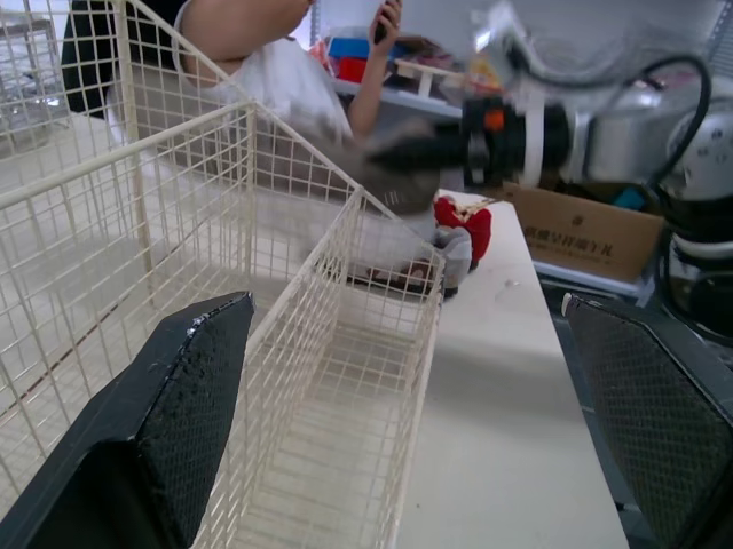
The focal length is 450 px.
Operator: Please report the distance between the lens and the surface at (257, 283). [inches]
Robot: 14.9
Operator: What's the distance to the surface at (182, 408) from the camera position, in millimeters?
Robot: 66
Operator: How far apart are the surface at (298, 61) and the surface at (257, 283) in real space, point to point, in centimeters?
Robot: 83.3
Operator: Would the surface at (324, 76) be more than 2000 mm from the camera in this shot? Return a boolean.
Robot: False
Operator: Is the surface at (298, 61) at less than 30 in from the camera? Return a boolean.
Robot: False
